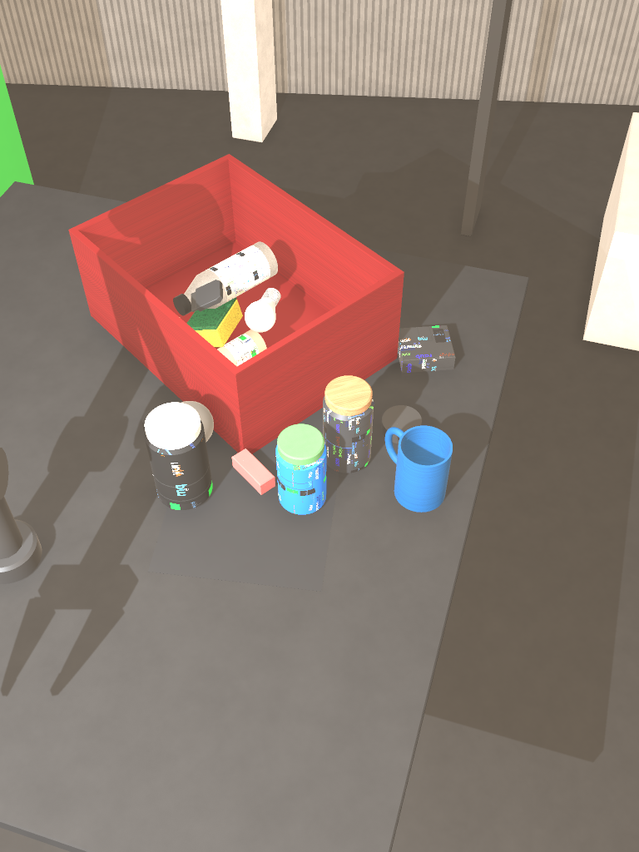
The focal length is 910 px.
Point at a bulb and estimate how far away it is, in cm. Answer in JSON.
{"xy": [263, 311], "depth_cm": 134.7}
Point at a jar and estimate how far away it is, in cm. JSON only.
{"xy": [348, 423], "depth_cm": 117.2}
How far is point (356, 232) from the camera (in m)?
2.92
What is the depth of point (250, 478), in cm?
123.1
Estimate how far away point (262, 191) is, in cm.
143.6
